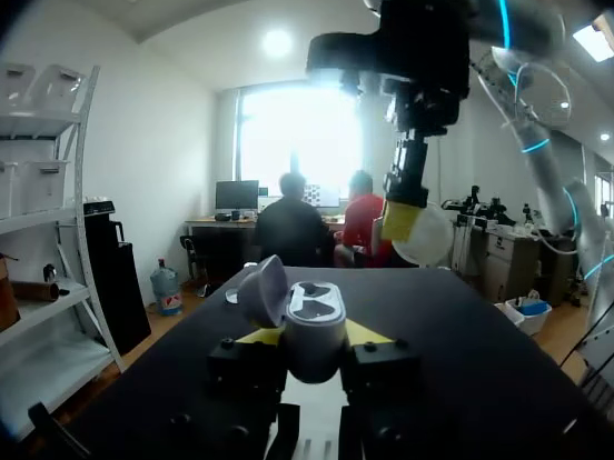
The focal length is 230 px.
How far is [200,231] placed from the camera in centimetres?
249.2

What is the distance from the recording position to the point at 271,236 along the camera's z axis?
1631mm

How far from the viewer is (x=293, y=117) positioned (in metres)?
2.747

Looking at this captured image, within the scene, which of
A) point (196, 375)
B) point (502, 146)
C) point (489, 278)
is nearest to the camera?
point (196, 375)

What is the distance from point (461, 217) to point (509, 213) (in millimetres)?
766

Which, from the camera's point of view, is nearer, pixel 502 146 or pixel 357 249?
pixel 357 249

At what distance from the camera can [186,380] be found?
0.781 feet

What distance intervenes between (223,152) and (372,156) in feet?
6.387

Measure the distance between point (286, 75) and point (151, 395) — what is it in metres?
3.137

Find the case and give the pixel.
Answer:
(313, 321)

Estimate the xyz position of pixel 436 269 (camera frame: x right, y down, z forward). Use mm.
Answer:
(431, 131, 687)

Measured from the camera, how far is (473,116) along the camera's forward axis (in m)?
2.171

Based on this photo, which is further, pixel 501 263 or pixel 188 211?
pixel 188 211

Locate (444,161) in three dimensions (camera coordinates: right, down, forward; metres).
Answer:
(1.795, -0.906, 2.601)

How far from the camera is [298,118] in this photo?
273.9cm

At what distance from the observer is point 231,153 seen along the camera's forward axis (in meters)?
2.898

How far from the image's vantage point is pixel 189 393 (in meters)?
0.215

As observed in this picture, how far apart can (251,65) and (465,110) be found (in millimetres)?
2721
